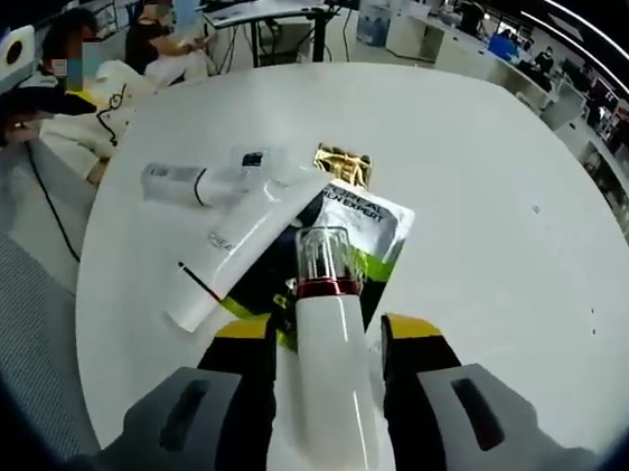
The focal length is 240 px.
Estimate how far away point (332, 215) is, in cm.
21.3
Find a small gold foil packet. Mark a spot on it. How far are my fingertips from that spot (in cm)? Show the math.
Where the fingertips would meet: at (348, 309), depth ≈ 12.8 cm
Small gold foil packet: at (350, 167), depth ≈ 25.5 cm
Forward = object depth − fingertip depth = 25.5 − 12.8 = 12.7 cm
Right of the fingertips ≈ 1.3 cm
Down from the fingertips ≈ -10.5 cm
Total distance = √(forward² + right² + down²) = √(12.7² + 1.3² + (-10.5)²) = 16.5 cm
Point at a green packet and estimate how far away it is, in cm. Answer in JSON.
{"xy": [378, 223], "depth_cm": 21.3}
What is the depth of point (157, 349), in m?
0.127
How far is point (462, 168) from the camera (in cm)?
28.5
